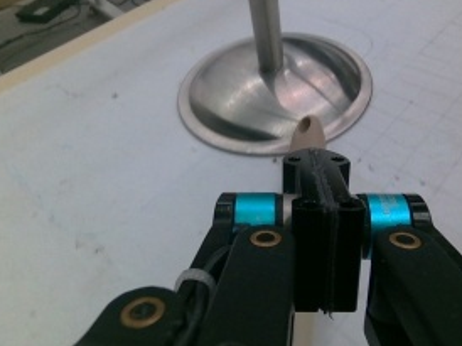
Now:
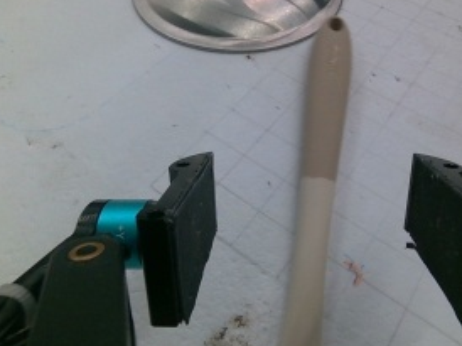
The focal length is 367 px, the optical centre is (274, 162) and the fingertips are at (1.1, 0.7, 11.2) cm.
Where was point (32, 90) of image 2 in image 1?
[86, 194]
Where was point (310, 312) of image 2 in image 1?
out of view
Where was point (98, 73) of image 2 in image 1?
[141, 178]
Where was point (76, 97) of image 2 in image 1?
[120, 201]
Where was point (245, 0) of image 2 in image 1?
[280, 100]
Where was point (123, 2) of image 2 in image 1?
[170, 107]
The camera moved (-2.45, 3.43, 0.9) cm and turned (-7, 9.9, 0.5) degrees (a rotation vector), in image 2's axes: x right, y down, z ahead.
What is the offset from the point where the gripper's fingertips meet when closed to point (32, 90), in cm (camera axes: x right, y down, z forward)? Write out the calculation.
In image 1: (86, 194)
Lens distortion: small
Without the rotation = (86, 194) rotated by (7, -9.9, -0.5) degrees = (-2, 152)
Disparity in y = 152 - 90 = 62 px
Pixels from centre = 152 - 162 = -10 px
Depth = (focal length × move down - pixels from centre × move ahead) / disparity = (367 × 3.43 - (-10) × 0.9) / 62 = (1258.81 - (-9)) / 62 = 1267.81 / 62 = 20.4 cm
Right of the camera ≈ -13.6 cm
Down from the camera ≈ -4.1 cm
From the fingertips = (right, down, depth) - fingertips = (-13.6, -4.1, 20.4) - (1.1, 0.7, 11.2) = (-14.7, -4.8, 9.2) cm
Would the fingertips close on that exact spot? no
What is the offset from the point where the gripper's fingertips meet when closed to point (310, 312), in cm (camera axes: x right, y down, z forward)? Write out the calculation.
In image 1: out of view, so can't triangulate
Depth by eye ≈ 13.9 cm
Right of the camera = (x - centre x) × depth / focal length = (310 - 274) × 13.9 / 367 = 1.4 cm
Down from the camera = (y - centre y) × depth / focal length = (312 - 162) × 13.9 / 367 = 5.7 cm
From the fingertips = (right, down, depth) - fingertips = (1.4, 5.7, 13.9) - (1.1, 0.7, 11.2) = (0.3, 5.0, 2.7) cm
Would the fingertips close on that exact spot? no
